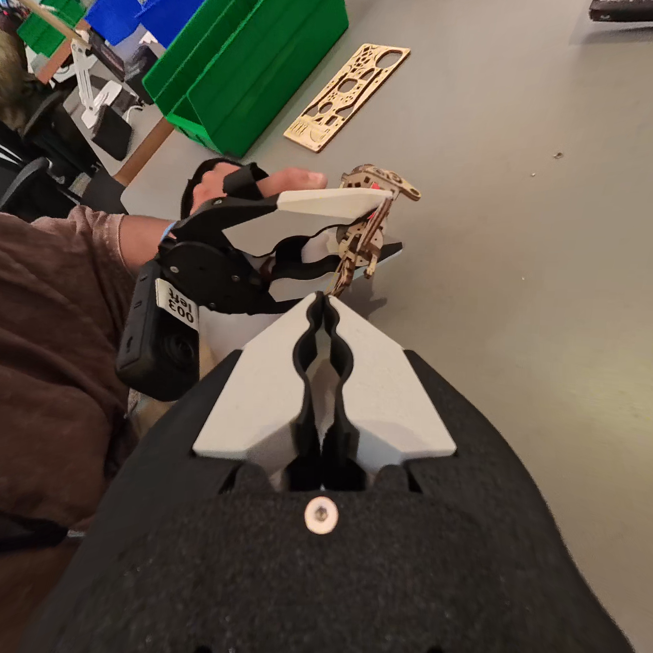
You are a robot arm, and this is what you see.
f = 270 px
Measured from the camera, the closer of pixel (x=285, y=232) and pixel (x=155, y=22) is pixel (x=285, y=232).
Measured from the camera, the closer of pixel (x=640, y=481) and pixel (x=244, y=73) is pixel (x=640, y=481).
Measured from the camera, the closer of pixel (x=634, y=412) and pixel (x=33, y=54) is pixel (x=634, y=412).
